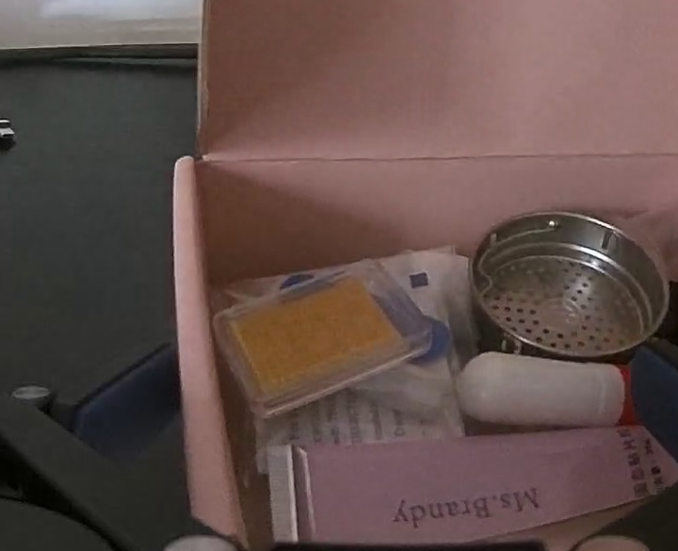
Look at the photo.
1. Determine whether point (613,255) or point (73,12) is closer to the camera.
point (613,255)
2. Determine whether point (568,311) or point (47,455) is closer to the camera.
point (47,455)
3. how far away is point (455,219) from the camera in this shot
Report lengths in centimeters.
roughly 21.8 centimeters
4. What's the 3D distance point (568,311) to point (455,219)? Report lengths in centimeters.
roughly 4.6 centimeters
5. How far is it from point (450,171) over to point (617,107)? Report lengths in centimeters.
roughly 6.2 centimeters
